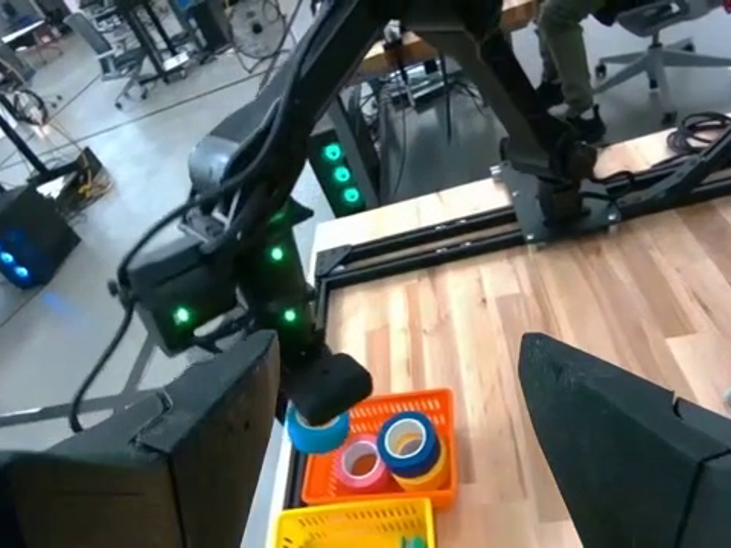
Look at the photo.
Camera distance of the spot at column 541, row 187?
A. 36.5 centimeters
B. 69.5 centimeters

B. 69.5 centimeters

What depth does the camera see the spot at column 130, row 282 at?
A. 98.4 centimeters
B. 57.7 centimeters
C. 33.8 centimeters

C. 33.8 centimeters

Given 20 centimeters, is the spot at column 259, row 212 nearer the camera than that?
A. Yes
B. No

B. No

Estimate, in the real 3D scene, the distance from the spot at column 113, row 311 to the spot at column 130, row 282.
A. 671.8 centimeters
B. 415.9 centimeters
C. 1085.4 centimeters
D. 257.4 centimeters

D. 257.4 centimeters

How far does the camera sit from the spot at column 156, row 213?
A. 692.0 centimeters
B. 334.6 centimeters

B. 334.6 centimeters

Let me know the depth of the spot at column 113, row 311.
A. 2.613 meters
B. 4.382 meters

A. 2.613 meters

